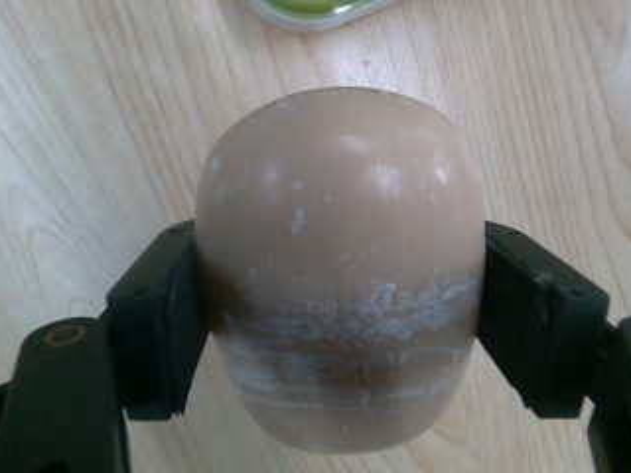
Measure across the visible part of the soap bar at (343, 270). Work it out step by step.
Real span ≈ 5.0 cm
Edges: (200, 270), (482, 270)
Span in pixels = 482 − 200 = 282 px
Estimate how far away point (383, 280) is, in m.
0.065
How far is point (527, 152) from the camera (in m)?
0.160
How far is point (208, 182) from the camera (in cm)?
7.1
